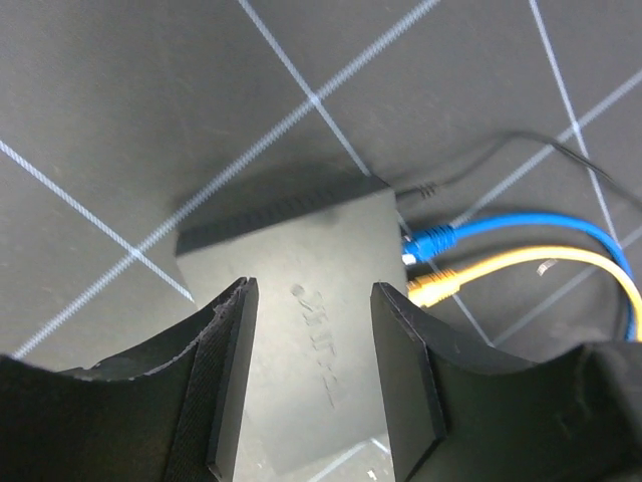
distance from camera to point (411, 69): 18.1 centimetres
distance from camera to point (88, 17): 14.3 centimetres
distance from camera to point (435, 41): 17.8 centimetres
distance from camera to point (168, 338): 9.1 centimetres
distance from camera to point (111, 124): 15.9 centimetres
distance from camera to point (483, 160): 21.0 centimetres
